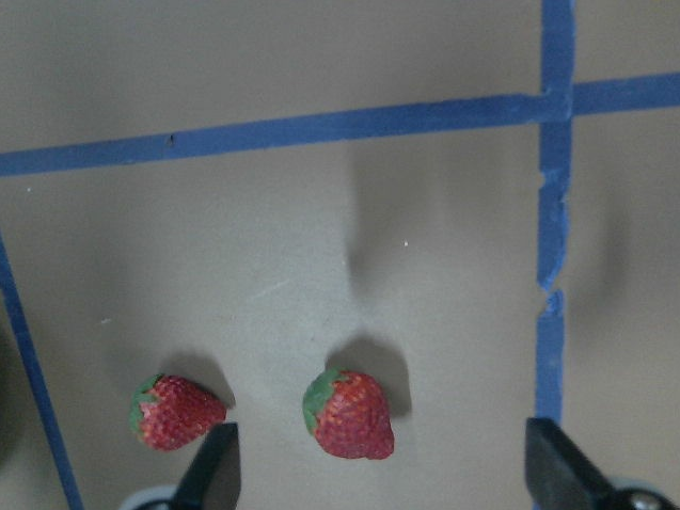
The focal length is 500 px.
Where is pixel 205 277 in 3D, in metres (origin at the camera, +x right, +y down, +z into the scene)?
(-0.055, 0.009, 0.203)

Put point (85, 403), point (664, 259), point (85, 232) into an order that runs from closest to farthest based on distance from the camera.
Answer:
1. point (664, 259)
2. point (85, 232)
3. point (85, 403)

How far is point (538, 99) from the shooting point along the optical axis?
15.6 cm

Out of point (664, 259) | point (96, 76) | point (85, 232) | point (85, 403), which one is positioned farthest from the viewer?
point (85, 403)

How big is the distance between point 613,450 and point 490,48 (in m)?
0.15

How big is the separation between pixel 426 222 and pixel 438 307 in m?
0.03

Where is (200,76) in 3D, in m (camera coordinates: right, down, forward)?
(-0.050, -0.065, 0.179)

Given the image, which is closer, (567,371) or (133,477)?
(567,371)

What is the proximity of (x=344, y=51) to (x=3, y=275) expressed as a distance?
0.19 m

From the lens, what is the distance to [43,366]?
0.780 ft

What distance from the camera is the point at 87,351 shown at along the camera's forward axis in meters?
0.23

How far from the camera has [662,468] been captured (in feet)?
0.59

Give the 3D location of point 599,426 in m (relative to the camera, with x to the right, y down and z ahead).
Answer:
(0.096, 0.063, 0.182)

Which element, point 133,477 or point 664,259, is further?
point 133,477

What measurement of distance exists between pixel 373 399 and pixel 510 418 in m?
0.05

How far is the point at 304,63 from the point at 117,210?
0.10m

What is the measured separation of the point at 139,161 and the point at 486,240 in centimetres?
13.5

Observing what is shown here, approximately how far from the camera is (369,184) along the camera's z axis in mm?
176

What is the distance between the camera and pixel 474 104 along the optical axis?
0.16 metres

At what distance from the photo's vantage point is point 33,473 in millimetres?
260

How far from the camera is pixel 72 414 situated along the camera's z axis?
24.2 centimetres

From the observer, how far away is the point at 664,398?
0.569ft

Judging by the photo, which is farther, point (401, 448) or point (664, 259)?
point (401, 448)
